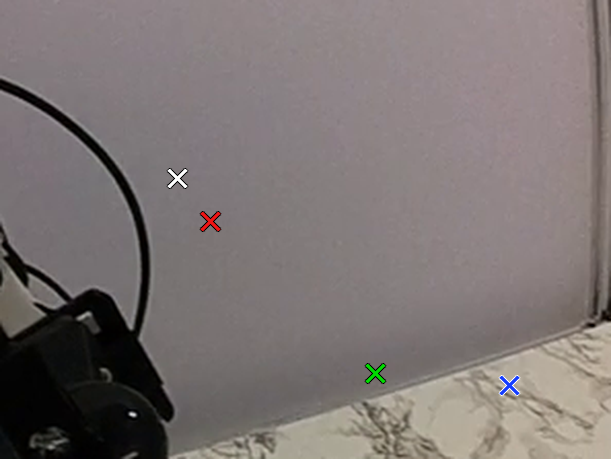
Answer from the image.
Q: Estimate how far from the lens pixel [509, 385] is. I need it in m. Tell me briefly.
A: Maybe 0.765 m.
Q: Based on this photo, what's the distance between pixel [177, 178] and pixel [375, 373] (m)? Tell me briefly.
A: About 0.343 m.
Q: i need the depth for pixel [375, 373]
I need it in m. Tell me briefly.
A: Somewhere near 0.851 m.
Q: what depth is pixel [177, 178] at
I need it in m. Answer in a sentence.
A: The depth is 0.710 m.
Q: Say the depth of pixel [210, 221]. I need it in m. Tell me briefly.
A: 0.733 m or so.
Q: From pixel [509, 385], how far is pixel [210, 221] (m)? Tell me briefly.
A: 0.377 m or so.
